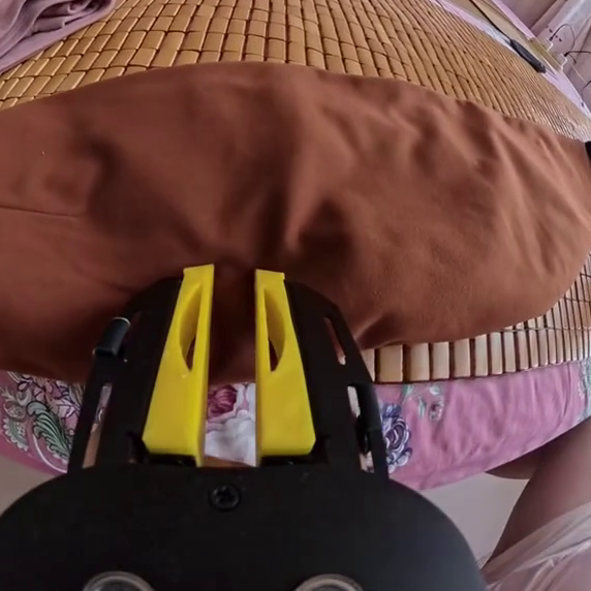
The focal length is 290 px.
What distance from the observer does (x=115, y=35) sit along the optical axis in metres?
0.18

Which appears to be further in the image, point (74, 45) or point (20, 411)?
point (74, 45)

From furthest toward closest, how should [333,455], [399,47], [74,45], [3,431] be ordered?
[399,47] → [74,45] → [3,431] → [333,455]

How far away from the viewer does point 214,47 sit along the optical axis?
0.655ft

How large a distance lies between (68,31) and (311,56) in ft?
0.87

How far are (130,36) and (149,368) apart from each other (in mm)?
317

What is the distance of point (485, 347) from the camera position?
0.661ft

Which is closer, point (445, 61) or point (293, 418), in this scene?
point (293, 418)

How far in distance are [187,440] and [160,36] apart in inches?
12.85

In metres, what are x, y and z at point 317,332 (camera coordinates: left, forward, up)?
(-0.007, 0.094, -0.012)

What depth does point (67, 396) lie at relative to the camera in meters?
0.12

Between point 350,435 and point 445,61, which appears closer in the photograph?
point 350,435

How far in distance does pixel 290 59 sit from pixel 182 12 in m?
0.14

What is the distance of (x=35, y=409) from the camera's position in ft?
0.38

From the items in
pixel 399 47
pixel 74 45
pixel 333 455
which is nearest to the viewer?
pixel 333 455

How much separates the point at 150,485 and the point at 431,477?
0.22 metres

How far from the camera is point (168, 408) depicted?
6.5cm

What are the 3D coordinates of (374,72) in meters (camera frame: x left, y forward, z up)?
(-0.095, 0.249, 0.228)

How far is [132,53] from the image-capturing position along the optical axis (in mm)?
176

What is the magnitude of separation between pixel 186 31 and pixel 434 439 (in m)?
0.41

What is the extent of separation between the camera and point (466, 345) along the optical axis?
0.20 metres

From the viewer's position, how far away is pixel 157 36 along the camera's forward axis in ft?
0.62

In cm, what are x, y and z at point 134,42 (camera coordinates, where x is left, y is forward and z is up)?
(14.1, 18.0, 24.2)
